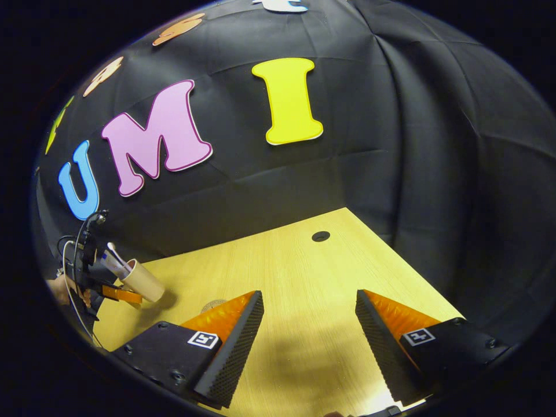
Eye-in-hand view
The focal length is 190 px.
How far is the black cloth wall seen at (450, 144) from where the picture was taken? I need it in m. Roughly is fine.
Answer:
0.30 m
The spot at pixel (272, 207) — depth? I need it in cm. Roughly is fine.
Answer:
59 cm
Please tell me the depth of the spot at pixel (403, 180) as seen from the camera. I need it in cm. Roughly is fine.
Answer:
47 cm
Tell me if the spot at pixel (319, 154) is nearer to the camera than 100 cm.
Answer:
Yes
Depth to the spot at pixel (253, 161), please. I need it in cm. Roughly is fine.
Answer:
51 cm
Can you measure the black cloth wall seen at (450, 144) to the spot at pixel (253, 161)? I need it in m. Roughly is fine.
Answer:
0.56 m
